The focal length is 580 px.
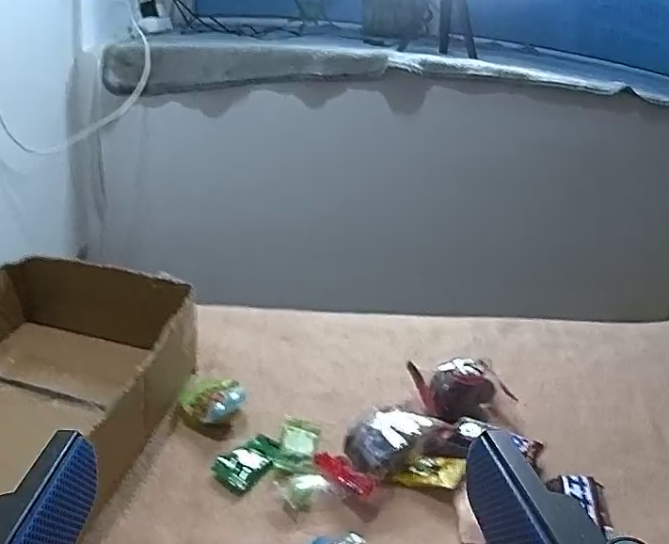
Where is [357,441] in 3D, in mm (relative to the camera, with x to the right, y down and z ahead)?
(14, 98, 327)

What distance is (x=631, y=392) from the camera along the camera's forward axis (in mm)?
427

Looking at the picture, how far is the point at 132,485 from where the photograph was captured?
0.998ft

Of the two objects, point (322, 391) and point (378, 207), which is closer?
point (322, 391)

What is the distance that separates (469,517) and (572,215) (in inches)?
29.35

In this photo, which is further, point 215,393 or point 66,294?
point 66,294

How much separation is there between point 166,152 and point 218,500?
2.129 feet

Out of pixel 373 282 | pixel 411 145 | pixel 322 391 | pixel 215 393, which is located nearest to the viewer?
pixel 215 393

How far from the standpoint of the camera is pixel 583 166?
89.4 cm

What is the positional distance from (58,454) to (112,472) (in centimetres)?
22.1

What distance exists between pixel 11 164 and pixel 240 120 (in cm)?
34.8

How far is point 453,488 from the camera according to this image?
1.067ft

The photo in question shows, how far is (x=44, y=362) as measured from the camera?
38.7 cm

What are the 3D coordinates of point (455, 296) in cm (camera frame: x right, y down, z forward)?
(20.8, 4.2, 97.8)

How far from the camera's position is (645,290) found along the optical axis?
101.0 centimetres

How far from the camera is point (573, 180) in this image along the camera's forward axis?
2.965ft

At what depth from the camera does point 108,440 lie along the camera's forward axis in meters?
0.273

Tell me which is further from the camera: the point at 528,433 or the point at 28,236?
the point at 28,236

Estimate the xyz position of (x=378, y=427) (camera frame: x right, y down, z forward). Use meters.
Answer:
(0.027, 0.091, 0.331)

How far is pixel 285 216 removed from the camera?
0.897 m

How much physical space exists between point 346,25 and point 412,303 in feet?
2.343

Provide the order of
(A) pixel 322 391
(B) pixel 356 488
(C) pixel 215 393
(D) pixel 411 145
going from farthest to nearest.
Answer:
(D) pixel 411 145
(A) pixel 322 391
(C) pixel 215 393
(B) pixel 356 488

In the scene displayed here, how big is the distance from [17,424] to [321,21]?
1.165 meters
